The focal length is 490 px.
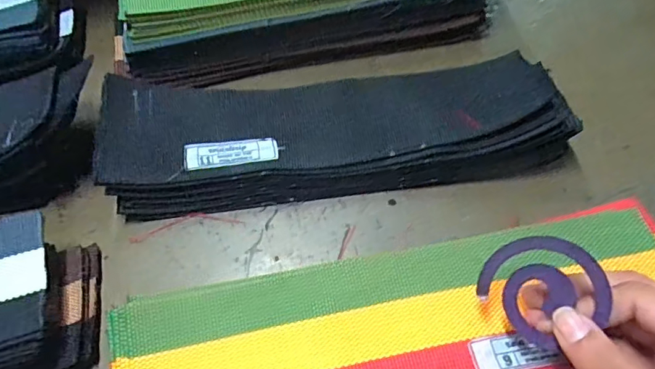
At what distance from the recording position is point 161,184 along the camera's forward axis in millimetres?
317

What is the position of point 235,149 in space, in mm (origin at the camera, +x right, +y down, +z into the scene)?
(-61, -24, 328)

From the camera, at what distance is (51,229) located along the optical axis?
330mm

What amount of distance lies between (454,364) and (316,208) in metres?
0.135

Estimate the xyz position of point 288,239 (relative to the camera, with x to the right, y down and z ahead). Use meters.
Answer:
(-0.026, 0.036, 0.321)

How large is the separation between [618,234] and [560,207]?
0.173 ft

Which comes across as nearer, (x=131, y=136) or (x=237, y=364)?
(x=237, y=364)

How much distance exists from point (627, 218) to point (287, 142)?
0.211 meters

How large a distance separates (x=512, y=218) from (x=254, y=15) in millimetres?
238

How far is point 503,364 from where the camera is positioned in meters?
0.244

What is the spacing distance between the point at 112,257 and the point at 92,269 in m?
0.014

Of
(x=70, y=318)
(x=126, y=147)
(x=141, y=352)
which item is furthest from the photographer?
(x=126, y=147)

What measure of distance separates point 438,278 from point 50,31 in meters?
0.350

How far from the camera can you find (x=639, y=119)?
356 mm

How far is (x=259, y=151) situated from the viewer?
12.83 inches

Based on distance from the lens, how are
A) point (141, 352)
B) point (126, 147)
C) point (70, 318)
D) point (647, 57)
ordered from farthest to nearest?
point (647, 57), point (126, 147), point (70, 318), point (141, 352)

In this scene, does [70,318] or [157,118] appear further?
[157,118]

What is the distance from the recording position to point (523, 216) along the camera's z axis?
1.052 ft

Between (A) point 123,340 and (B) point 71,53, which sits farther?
(B) point 71,53

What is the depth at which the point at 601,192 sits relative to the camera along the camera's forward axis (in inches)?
13.07

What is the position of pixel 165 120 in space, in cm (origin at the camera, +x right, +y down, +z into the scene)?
(-11.1, -4.4, 33.5)

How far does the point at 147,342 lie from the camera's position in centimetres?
25.3

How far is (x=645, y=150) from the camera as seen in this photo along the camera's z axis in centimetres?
34.4
